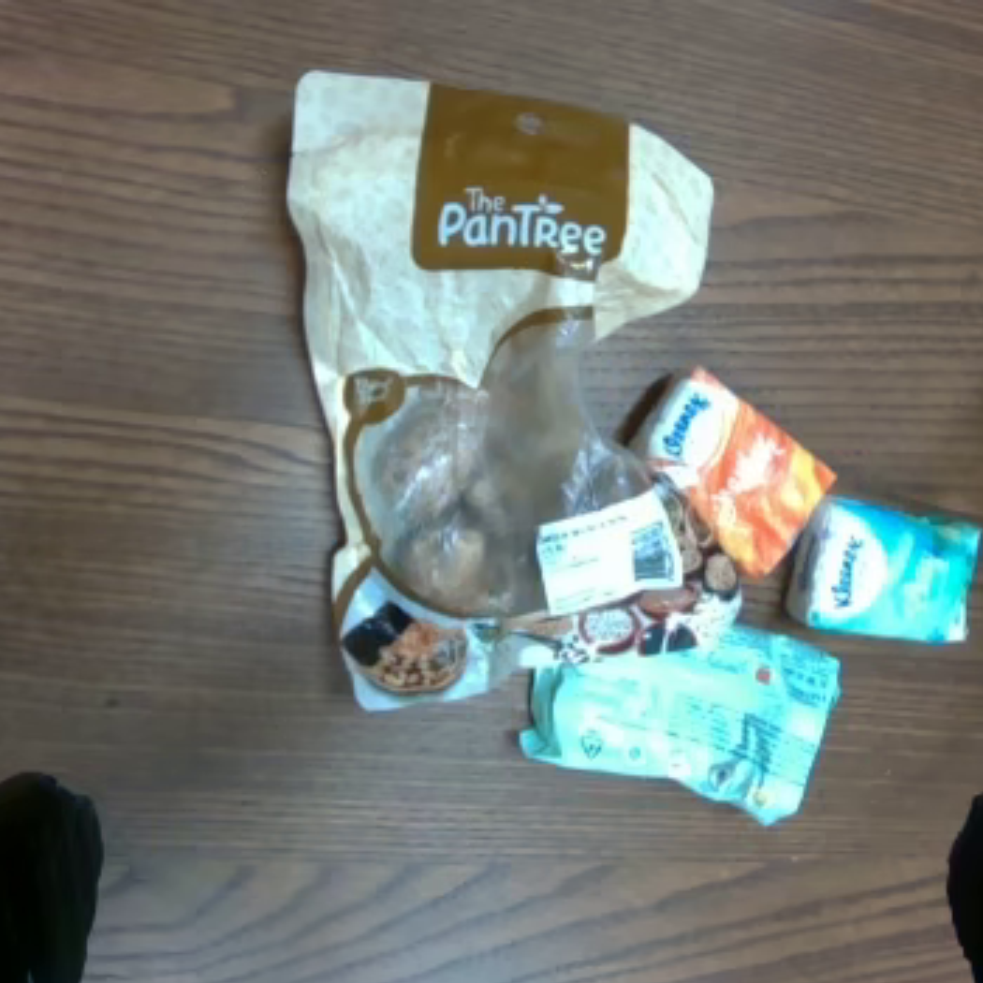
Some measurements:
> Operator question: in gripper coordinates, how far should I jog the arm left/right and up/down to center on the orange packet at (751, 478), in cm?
right: 9.1 cm, down: 7.2 cm
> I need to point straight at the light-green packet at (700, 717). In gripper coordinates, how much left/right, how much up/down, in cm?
right: 7.1 cm, down: 15.1 cm
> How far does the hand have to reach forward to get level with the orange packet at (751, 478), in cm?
roughly 25.0 cm
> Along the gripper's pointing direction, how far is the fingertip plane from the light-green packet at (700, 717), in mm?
roughly 205 mm
